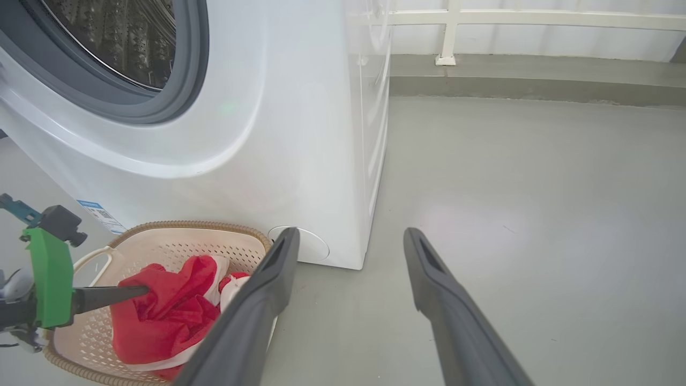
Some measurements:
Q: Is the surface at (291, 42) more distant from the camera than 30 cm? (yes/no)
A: no
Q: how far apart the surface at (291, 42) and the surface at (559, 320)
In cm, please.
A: Just about 50.5 cm.
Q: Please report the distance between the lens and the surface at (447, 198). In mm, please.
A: The depth is 580 mm.
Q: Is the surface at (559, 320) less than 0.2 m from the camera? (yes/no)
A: no
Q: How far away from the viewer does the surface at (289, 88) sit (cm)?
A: The surface at (289, 88) sits about 23.9 cm away.
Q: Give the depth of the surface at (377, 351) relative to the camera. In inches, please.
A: Around 14.7 in.
